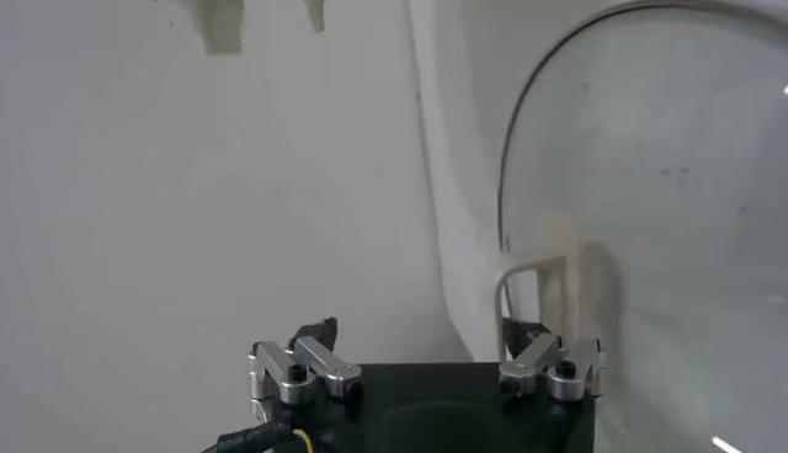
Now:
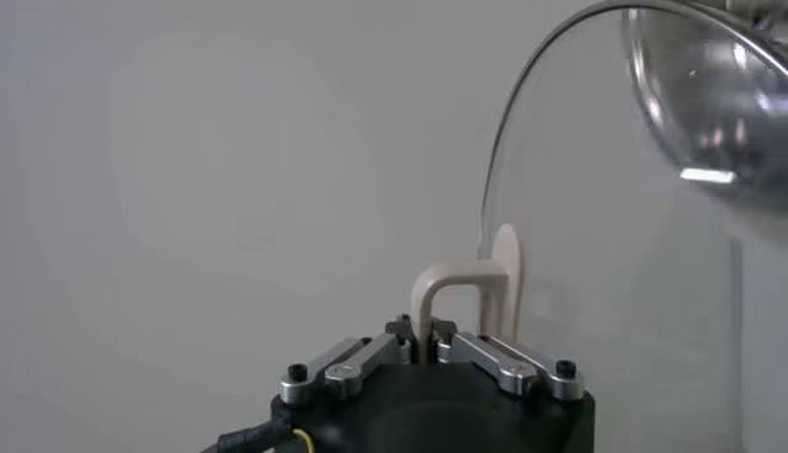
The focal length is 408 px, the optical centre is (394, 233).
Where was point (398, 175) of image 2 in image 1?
[85, 82]
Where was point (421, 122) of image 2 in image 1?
[101, 21]
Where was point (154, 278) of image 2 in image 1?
out of view
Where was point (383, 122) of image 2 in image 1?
[54, 19]
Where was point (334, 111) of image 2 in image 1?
out of view
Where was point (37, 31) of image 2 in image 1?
out of view
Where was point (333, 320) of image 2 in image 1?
[37, 249]
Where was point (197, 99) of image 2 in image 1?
out of view
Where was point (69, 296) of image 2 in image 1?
out of view
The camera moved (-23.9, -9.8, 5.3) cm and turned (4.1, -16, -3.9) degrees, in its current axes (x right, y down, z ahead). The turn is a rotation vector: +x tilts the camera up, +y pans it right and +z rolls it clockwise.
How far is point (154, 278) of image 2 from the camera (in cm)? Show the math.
Match in image 1: out of view, so can't triangulate
Estimated depth ≈ 66.8 cm
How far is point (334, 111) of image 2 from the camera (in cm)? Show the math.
Match in image 1: out of view, so can't triangulate
Estimated depth ≈ 58.2 cm
